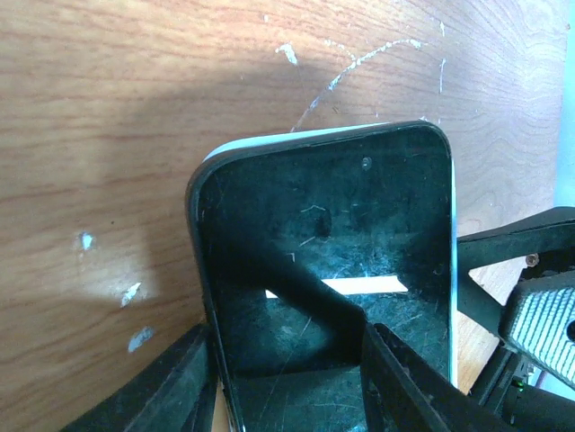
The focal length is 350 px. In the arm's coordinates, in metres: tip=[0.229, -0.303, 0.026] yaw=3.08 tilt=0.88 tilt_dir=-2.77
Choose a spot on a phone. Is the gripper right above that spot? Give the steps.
Phone: pixel (346, 207)
Where the gripper would land: (289, 345)
Offset right in the picture: about 0.010 m
Offset up in the picture: about 0.038 m
Picture right, in the arm's axes = (cos(yaw), sin(yaw)) = (cos(3.08), sin(3.08)) = (-0.998, 0.062)
Picture up, in the arm's axes = (-sin(yaw), cos(yaw)) = (-0.062, -0.998)
Move = offset right * picture right + offset up * picture up = 0.010 * (-0.998, 0.062) + 0.038 * (-0.062, -0.998) = (-0.012, -0.037) m
Goal = tip + move = (0.229, -0.303) + (-0.012, -0.037) = (0.217, -0.340) m
Length of the move = sqrt((-0.012)^2 + (-0.037)^2) = 0.039 m
Lined up (within 0.02 m)? 0.039 >= 0.02, so no
